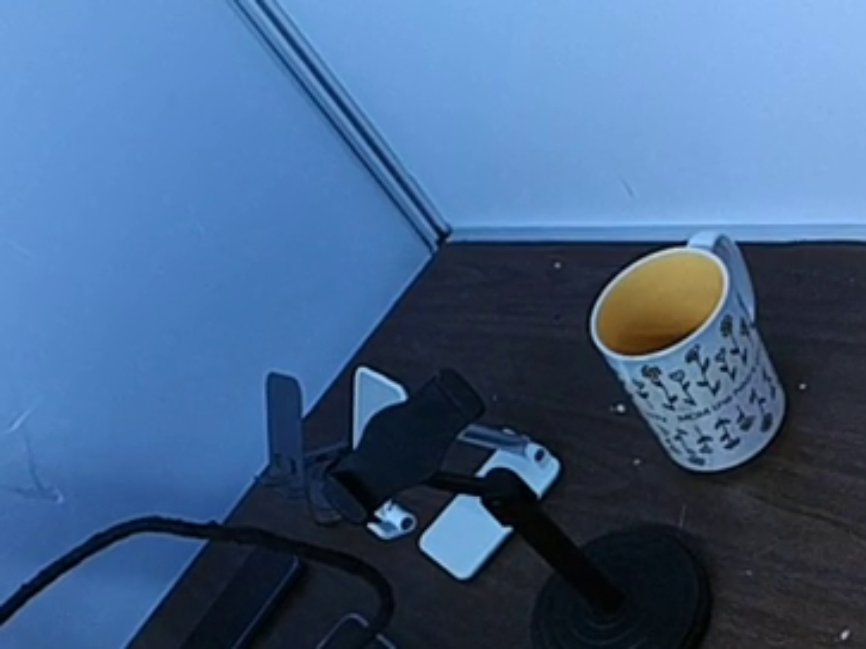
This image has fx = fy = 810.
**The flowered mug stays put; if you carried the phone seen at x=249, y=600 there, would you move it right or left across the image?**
Right

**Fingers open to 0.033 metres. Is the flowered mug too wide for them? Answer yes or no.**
Yes

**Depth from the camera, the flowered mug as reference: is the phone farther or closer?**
Farther

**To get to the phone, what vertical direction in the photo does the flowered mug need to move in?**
Down

